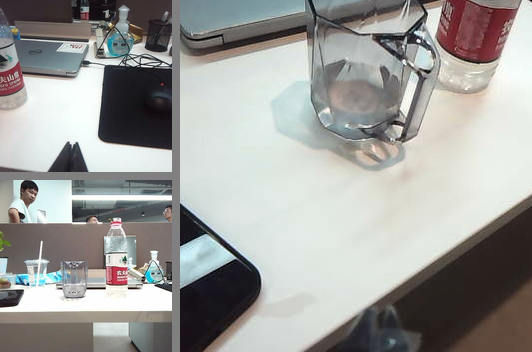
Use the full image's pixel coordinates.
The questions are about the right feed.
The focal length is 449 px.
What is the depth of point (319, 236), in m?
0.289
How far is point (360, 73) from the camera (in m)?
0.297
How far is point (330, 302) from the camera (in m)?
0.262
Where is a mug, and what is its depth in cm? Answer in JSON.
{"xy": [367, 55], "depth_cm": 28.4}
